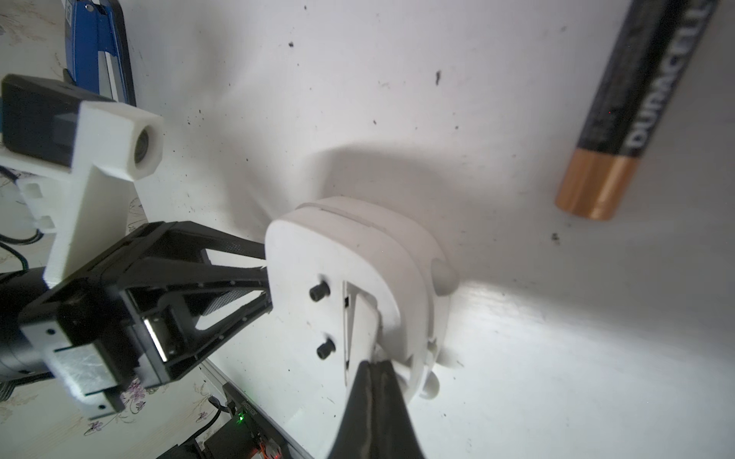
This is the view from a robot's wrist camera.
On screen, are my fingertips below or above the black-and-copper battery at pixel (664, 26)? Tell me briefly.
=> In the picture, the fingertips are below the black-and-copper battery at pixel (664, 26).
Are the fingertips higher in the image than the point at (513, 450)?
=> Yes.
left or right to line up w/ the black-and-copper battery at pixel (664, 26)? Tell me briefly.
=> The black-and-copper battery at pixel (664, 26) lies to the gripper's right.
